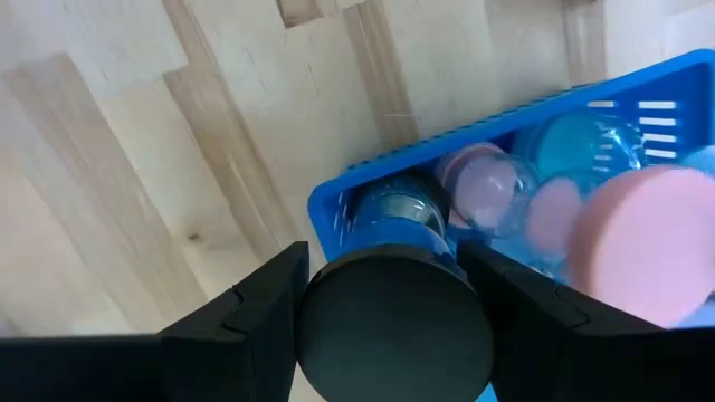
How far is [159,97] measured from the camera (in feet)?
0.519

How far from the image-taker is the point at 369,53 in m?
0.163

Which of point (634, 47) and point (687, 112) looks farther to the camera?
point (634, 47)

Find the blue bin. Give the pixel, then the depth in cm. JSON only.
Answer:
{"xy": [369, 178], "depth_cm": 12.5}

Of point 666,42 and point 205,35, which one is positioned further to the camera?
point 666,42

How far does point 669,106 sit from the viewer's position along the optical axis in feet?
0.457

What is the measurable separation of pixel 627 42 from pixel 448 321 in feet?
0.594

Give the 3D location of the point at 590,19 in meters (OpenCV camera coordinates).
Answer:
(0.112, -0.085, 0.171)

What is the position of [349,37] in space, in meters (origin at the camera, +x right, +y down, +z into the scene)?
(-0.003, -0.071, 0.160)

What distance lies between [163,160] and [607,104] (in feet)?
0.662

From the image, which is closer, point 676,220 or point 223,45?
point 676,220

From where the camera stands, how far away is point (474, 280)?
93mm

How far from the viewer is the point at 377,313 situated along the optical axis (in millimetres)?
81

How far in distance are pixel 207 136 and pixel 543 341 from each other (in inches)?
6.01

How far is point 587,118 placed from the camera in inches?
5.66

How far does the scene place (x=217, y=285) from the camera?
0.190 metres

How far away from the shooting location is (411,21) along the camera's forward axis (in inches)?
6.35
